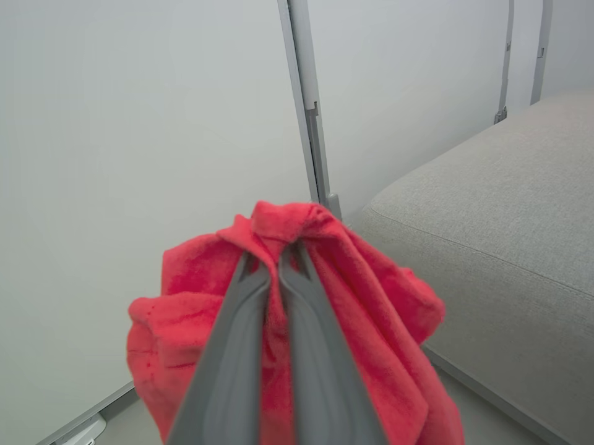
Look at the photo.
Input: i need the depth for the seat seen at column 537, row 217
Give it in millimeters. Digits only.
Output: 428
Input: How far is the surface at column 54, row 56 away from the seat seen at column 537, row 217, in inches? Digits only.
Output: 29
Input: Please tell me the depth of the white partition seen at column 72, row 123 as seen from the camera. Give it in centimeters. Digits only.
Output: 45
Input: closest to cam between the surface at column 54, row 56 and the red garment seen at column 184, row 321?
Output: red garment seen at column 184, row 321
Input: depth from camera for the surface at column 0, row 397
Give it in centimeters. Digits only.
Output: 50
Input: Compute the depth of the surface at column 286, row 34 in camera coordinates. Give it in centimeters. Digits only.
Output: 64
